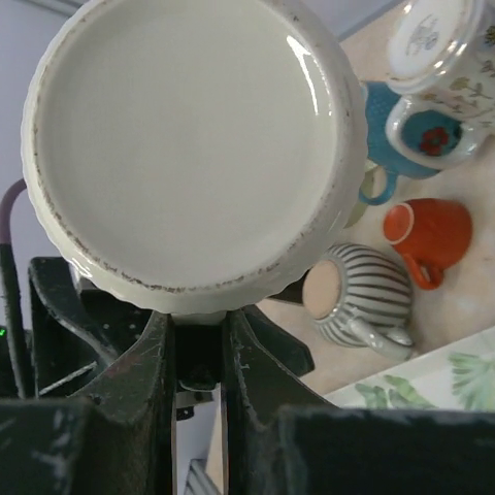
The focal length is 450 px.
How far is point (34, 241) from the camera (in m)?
0.715
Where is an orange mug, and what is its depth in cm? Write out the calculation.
Location: (427, 224)
Edges: (401, 256), (469, 212)
Size in the image = √((469 − 401)² + (256 − 212)²) = 81 px
True size ≈ 6.9 cm
Depth = focal length × true size / size in the image = 450 × 6.9 / 81 = 38.3 cm
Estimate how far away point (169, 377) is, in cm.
8.5
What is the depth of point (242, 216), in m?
0.105
